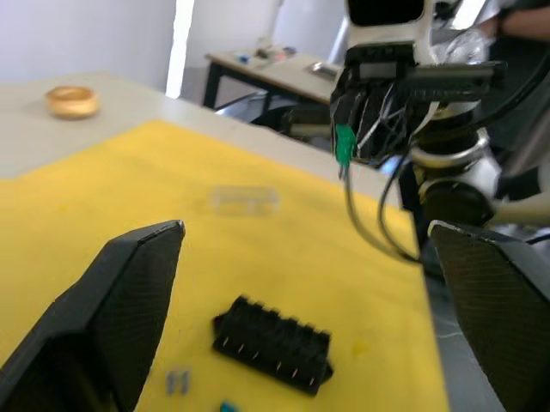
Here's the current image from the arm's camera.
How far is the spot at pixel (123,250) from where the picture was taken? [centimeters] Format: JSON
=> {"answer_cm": 7.1}
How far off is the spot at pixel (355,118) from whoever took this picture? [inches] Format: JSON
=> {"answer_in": 6.9}
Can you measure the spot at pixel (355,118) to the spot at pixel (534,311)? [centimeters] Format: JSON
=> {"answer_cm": 13.1}
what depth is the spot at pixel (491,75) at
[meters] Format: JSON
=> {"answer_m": 0.165}
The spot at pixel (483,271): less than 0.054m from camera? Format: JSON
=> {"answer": false}
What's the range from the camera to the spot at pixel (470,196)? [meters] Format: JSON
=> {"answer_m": 0.307}
